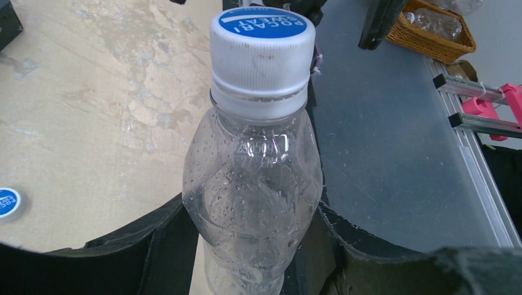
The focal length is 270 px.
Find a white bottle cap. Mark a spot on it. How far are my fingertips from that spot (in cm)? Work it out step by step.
Where the fingertips would meet: pixel (251, 192), depth: about 14.8 cm
White bottle cap: pixel (261, 36), depth: about 6.5 cm
Ahead = object depth - fingertip depth = 6.5 - 14.8 = -8.3 cm
Right of the fingertips: about 0.7 cm
Down from the fingertips: about -5.2 cm
Straight-line distance = sqrt(ahead^2 + right^2 + down^2) = sqrt((-8.3)^2 + 0.7^2 + (-5.2)^2) = 9.8 cm
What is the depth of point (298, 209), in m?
0.099
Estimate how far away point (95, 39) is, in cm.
36.2
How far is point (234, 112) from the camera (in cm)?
7.8
